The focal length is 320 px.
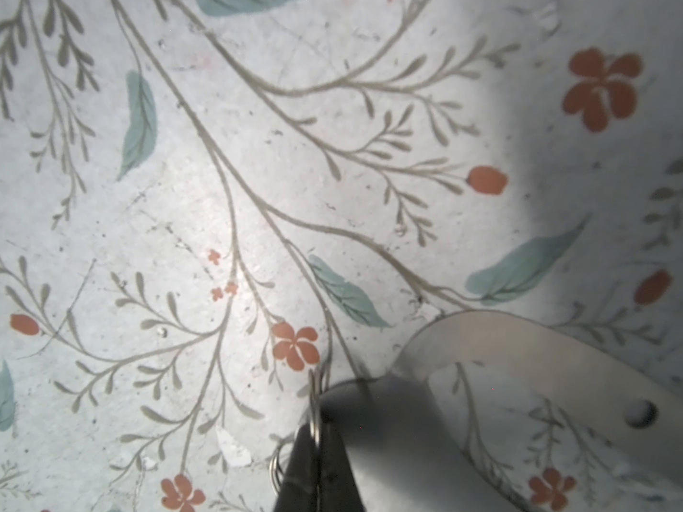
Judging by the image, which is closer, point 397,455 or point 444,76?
point 444,76

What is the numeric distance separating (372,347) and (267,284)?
35mm

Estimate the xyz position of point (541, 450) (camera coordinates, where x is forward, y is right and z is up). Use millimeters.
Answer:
(99, 59, -54)

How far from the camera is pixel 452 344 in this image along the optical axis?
0.093m

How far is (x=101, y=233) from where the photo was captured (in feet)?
0.301

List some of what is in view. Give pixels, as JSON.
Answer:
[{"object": "ring", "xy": [314, 402]}]

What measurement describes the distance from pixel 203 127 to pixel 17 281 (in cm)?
8.0

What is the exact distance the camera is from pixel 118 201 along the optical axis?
8.9cm

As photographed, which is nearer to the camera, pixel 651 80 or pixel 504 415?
pixel 651 80

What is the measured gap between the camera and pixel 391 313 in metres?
0.092

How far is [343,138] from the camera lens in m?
0.082

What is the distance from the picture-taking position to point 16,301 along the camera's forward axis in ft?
0.324

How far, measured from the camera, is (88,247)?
0.305 ft

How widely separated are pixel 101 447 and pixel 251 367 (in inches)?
2.65

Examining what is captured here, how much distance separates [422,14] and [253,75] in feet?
0.137

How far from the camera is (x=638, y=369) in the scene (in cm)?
9.2

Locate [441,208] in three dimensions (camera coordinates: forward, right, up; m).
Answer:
(0.085, 0.025, 0.011)
